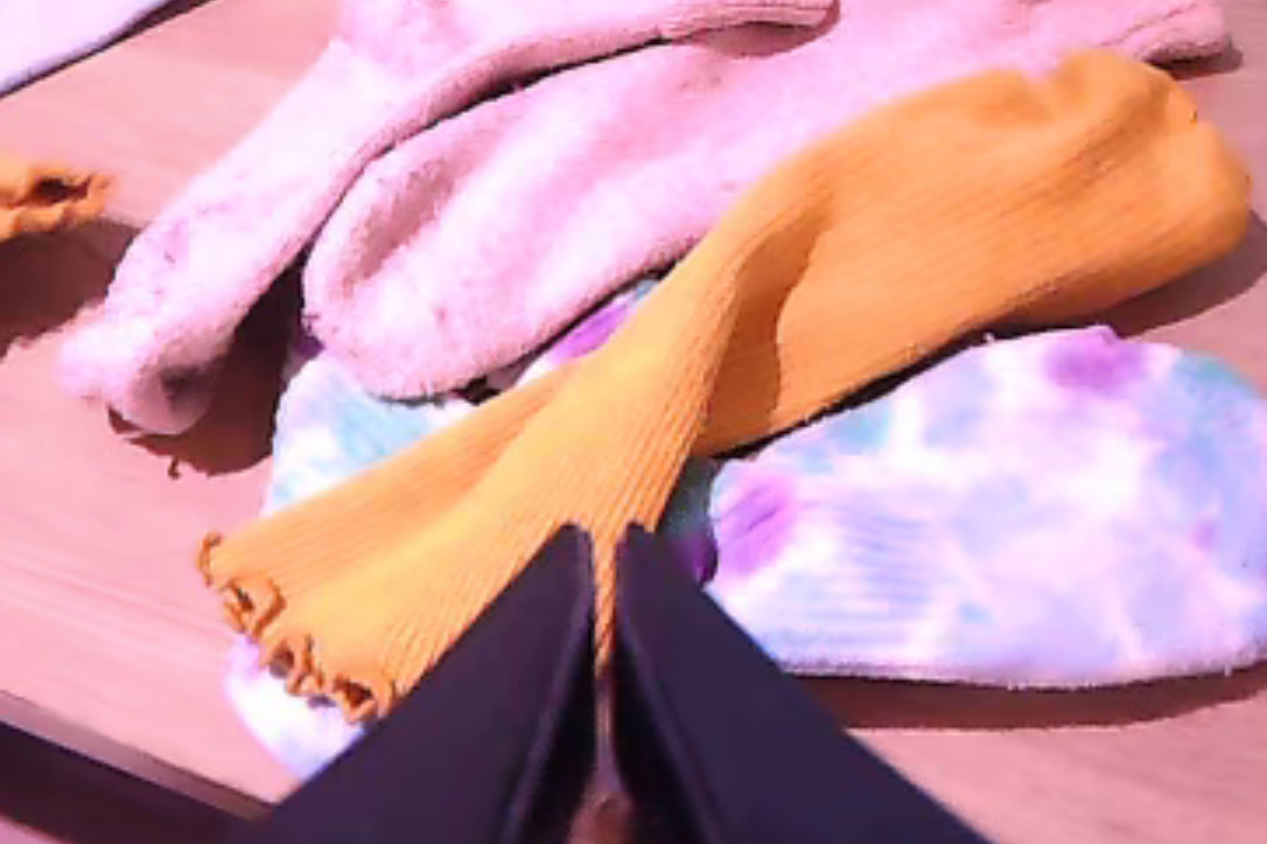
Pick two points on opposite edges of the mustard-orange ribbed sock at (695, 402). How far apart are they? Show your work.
Real span ≈ 21.6 cm
Edges: (278, 665), (1185, 94)
Span in the image = √((1185 - 278)² + (665 - 94)²) = 1072 px
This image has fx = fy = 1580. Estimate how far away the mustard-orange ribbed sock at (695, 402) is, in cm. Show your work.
Distance from the camera = focal length · real span / span in the image = 1580 · 21.6 / 1072 = 31.8 cm
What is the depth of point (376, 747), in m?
0.09
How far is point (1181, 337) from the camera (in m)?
0.33
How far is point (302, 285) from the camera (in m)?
0.35
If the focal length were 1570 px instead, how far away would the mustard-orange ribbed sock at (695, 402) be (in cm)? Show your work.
Distance from the camera = focal length · real span / span in the image = 1570 · 21.6 / 1072 = 31.6 cm
